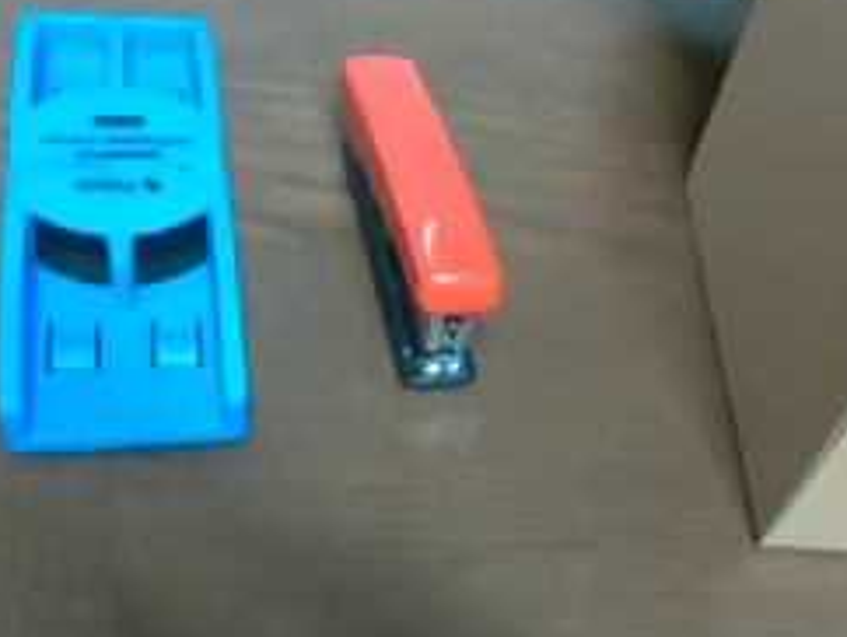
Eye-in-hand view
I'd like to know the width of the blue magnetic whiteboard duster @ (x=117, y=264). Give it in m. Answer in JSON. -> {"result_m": 0.051}
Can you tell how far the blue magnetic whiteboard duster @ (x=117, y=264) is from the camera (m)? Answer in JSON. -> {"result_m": 0.260}
